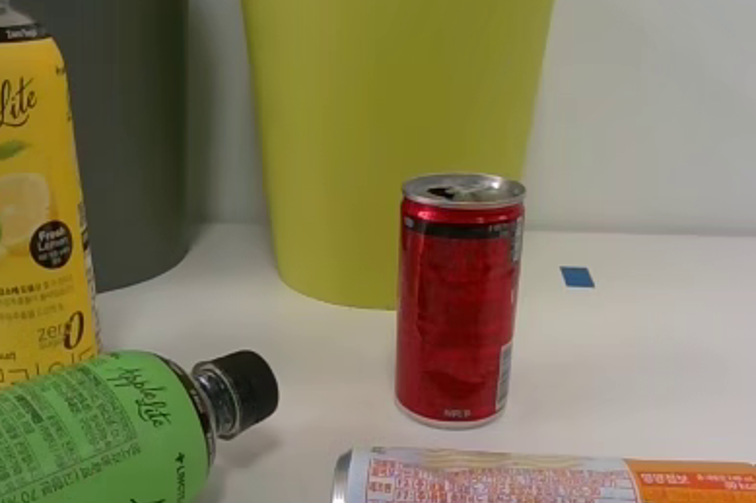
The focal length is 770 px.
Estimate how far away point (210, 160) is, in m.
0.605
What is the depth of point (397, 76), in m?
0.405
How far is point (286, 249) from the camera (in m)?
0.489
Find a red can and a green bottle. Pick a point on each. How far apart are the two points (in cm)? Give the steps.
Red can: pixel (461, 255), depth ≈ 30.6 cm
Green bottle: pixel (113, 449), depth ≈ 23.9 cm
Offset in the image plane ≈ 13.6 cm
Depth offset = 30.6 − 23.9 = 6.7 cm
Total distance = √(offset in the image plane² + depth offset²) = √(13.6² + 6.7²) = 15.2 cm
